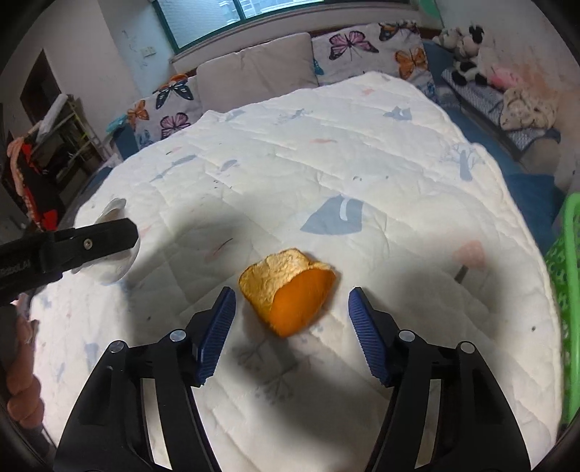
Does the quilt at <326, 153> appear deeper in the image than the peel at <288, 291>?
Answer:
yep
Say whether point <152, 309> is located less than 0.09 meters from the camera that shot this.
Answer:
nope
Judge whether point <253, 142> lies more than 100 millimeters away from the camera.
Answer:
yep
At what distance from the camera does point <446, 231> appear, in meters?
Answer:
0.124 meters
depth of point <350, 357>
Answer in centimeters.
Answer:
10.1 centimeters
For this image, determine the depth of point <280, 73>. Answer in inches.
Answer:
30.8 inches
